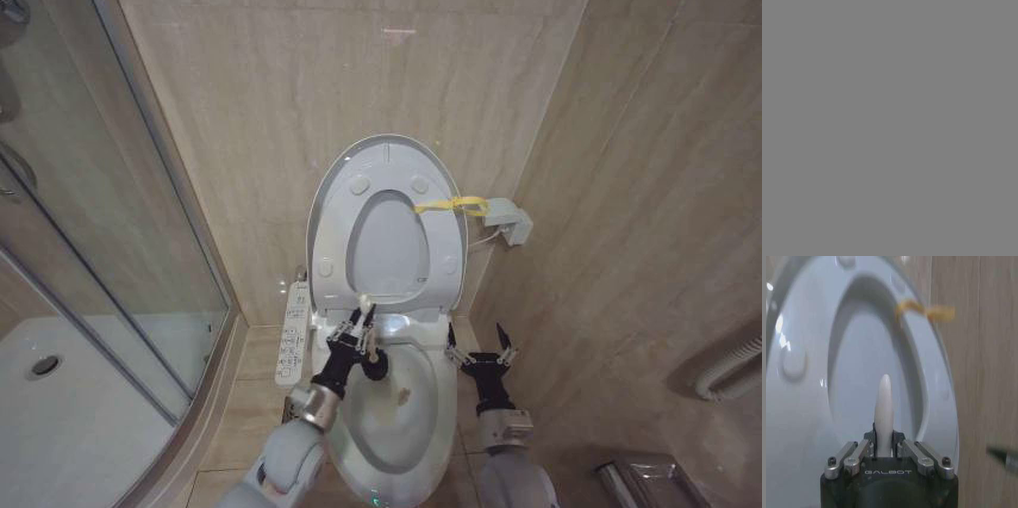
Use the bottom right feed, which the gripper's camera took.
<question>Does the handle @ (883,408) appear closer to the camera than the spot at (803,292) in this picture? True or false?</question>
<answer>True</answer>
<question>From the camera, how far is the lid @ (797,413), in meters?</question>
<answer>Approx. 0.21 meters</answer>
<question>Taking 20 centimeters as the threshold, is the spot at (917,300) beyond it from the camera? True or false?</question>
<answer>True</answer>
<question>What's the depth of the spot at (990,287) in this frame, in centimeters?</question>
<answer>Approx. 70 centimeters</answer>
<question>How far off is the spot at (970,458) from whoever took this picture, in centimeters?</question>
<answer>Approx. 71 centimeters</answer>
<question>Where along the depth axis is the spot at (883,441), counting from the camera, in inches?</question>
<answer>Approx. 7 inches</answer>
